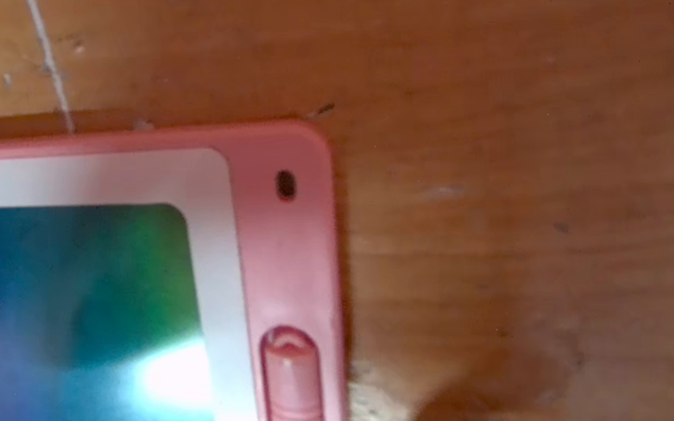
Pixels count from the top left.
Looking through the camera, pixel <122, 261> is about 92 millimetres away.
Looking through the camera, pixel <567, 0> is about 78 millimetres away.
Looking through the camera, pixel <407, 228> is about 91 millimetres away.
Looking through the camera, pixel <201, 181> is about 86 millimetres away.
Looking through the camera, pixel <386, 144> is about 86 millimetres away.
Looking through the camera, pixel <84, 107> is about 86 millimetres away.
